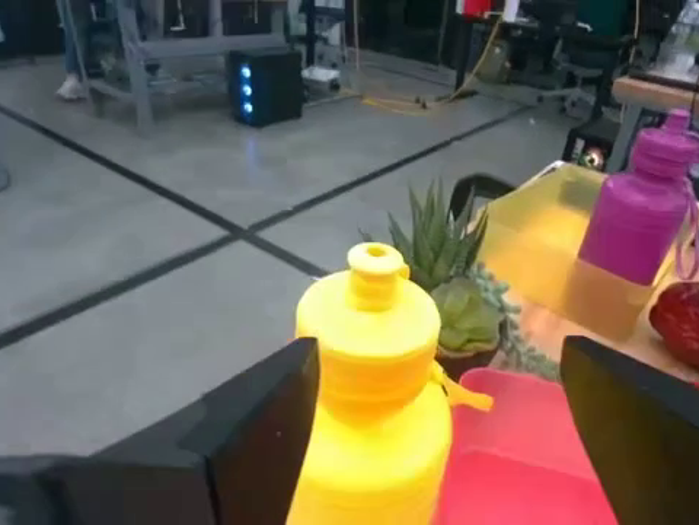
<question>Which way should the gripper move sideways to back away from the purple bottle at (644, 204), right or left, from the camera's view?</question>
<answer>left</answer>
<question>In a depth image where larger numbers mean farther from the camera, which would have the smaller value, the yellow bottle at (369, 314) or the purple bottle at (644, 204)?</question>
<answer>the yellow bottle</answer>
<question>Were the purple bottle at (644, 204) and the yellow bottle at (369, 314) swapped, would the camera then see the purple bottle at (644, 204) to the left or right of the yellow bottle at (369, 314)?</question>
<answer>left</answer>
